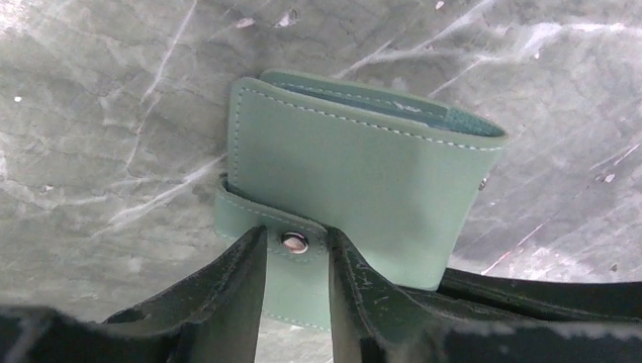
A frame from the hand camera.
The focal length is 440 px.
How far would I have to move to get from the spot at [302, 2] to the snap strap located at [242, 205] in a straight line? My estimate is 6.6 centimetres.
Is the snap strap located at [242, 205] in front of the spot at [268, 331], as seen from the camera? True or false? true
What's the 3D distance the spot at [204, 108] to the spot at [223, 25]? That's roughly 2.6 centimetres.
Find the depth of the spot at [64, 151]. 12.8 centimetres.
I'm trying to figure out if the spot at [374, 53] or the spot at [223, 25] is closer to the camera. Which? Closer: the spot at [223, 25]
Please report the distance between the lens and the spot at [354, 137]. 12.5 centimetres.
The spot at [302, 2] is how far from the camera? The spot at [302, 2] sits about 12.4 centimetres away.
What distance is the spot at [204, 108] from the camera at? It's about 13.5 centimetres away.
